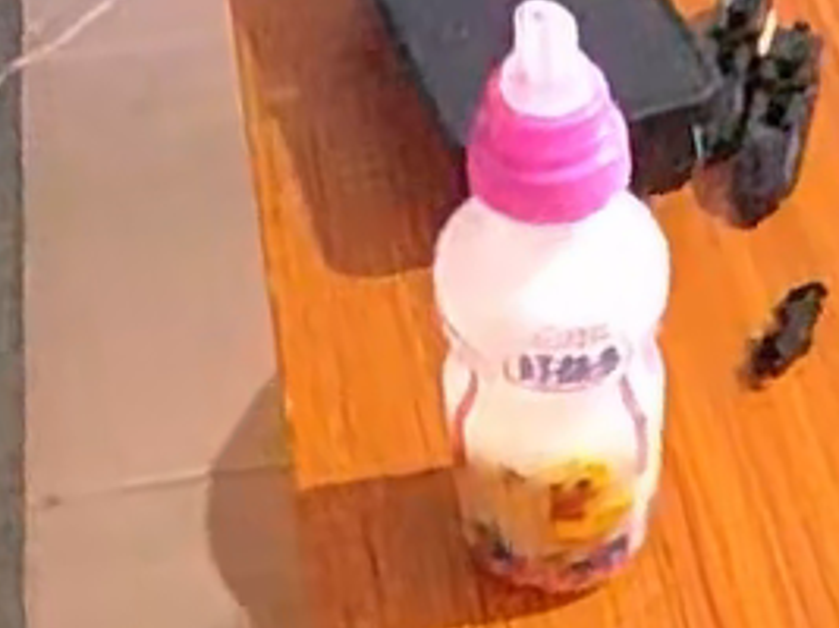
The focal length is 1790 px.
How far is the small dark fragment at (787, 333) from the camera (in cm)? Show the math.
Opposite edges: (822, 282), (755, 386)
True size ≈ 3.5 cm
Size in the image = √((822 − 755)² + (386 − 282)²) = 124 px
Distance from the camera = focal length × true size / size in the image = 1790 × 3.5 / 124 = 50.5 cm
